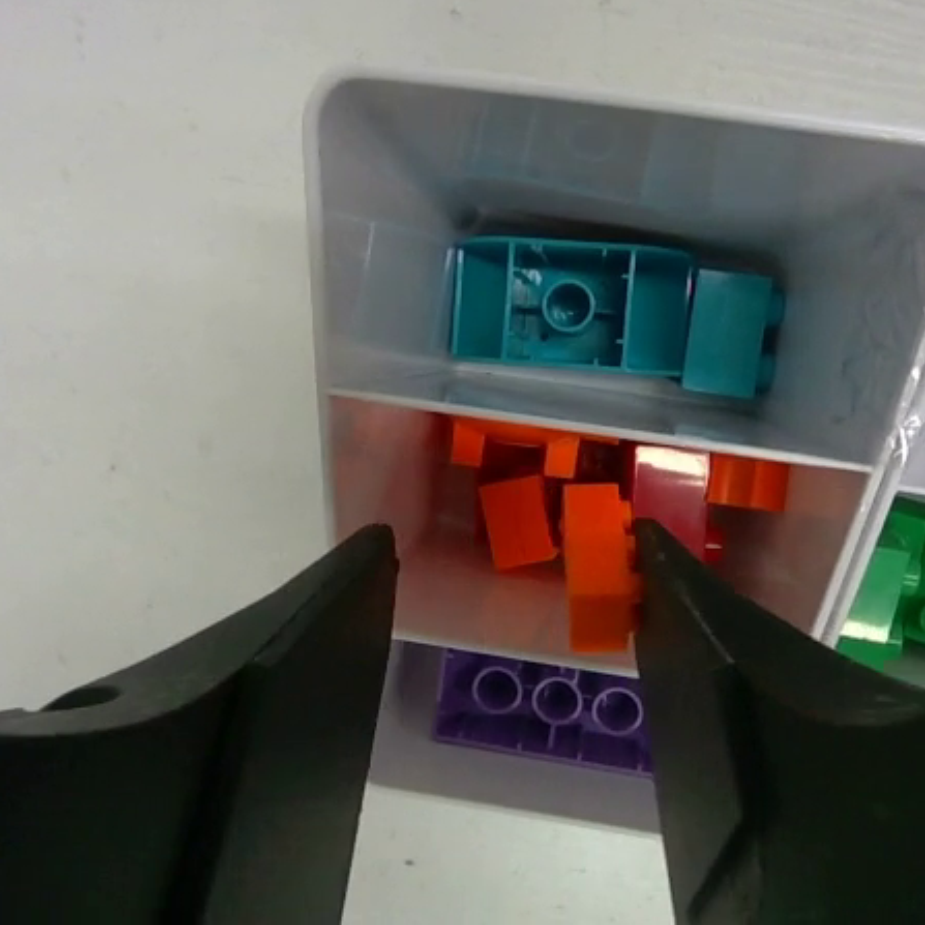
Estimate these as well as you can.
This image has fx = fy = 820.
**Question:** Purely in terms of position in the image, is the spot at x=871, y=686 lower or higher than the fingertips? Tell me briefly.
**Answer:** The spot at x=871, y=686 is lower in the image.

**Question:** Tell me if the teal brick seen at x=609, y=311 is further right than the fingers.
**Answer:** Yes.

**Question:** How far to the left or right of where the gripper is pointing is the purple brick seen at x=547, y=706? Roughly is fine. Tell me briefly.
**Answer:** Looks like 7 millimetres to the right.

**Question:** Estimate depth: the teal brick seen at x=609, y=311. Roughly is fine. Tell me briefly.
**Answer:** 207 millimetres from the camera.

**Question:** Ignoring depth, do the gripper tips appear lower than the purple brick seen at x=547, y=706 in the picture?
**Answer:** No.

